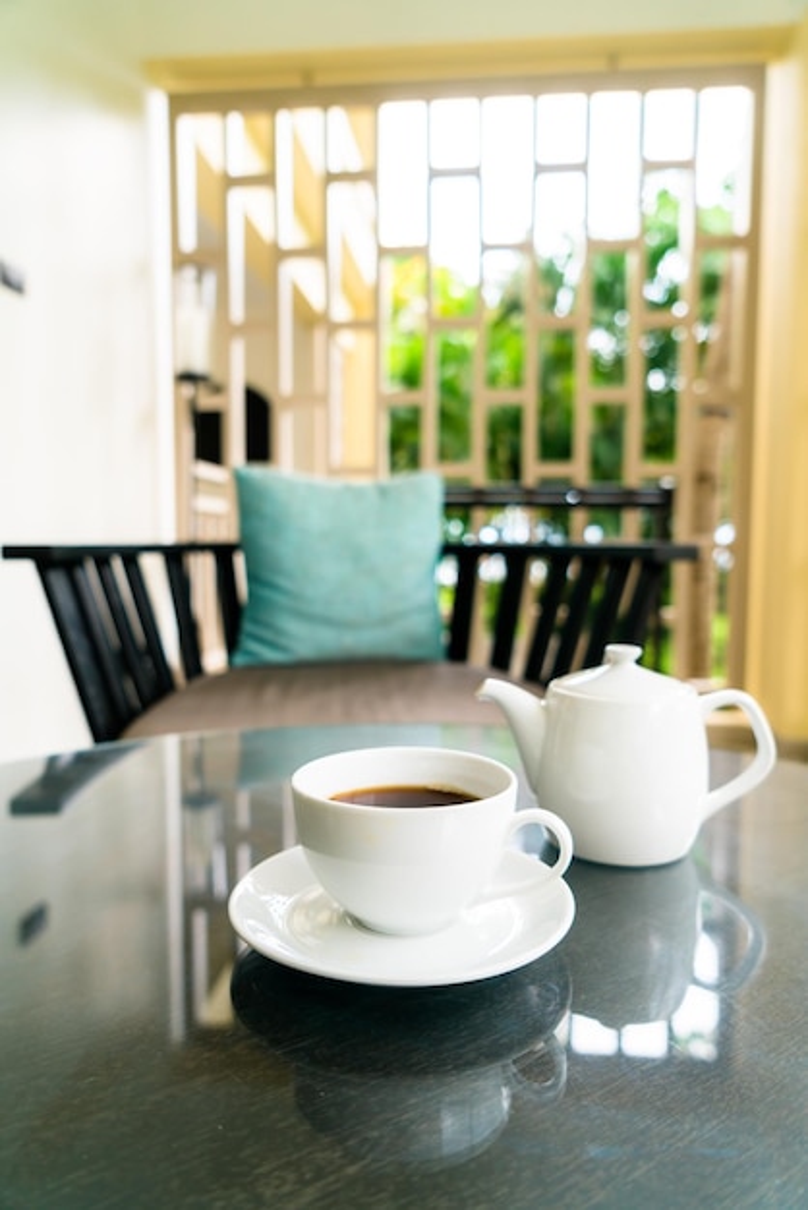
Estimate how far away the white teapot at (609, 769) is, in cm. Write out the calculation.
Opposite edges: (518, 750), (776, 750)
Physical size ≈ 15.7 cm
Size in pixels = 776 - 518 = 258 px
Focal length ≈ 900 px
Depth = focal length × physical size / size in pixels = 900 × 15.7 / 258 = 54.8 cm
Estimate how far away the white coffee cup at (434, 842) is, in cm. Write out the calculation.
Opposite edges: (296, 839), (571, 839)
Physical size ≈ 12.0 cm
Size in pixels = 571 - 296 = 275 px
Depth = focal length × physical size / size in pixels = 900 × 12.0 / 275 = 39.3 cm
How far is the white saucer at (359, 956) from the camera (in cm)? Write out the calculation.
Opposite edges: (229, 897), (564, 938)
Physical size ≈ 15.2 cm
Size in pixels = √((564 - 229)² + (938 - 897)²) = 337 px
Depth = focal length × physical size / size in pixels = 900 × 15.2 / 337 = 40.6 cm
